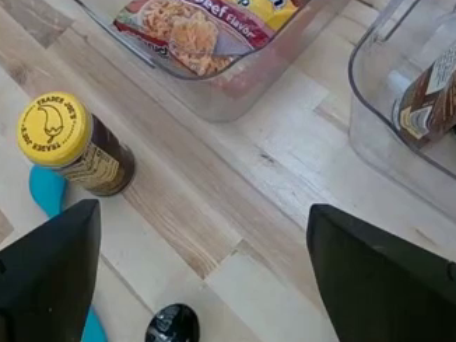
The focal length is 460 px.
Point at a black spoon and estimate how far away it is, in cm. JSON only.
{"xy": [174, 328], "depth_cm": 31.2}
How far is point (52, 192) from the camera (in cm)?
38.3
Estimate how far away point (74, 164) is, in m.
0.300
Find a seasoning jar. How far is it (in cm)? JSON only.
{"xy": [69, 142], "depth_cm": 28.3}
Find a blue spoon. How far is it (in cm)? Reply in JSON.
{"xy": [46, 198], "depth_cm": 38.1}
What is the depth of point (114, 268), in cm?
36.2
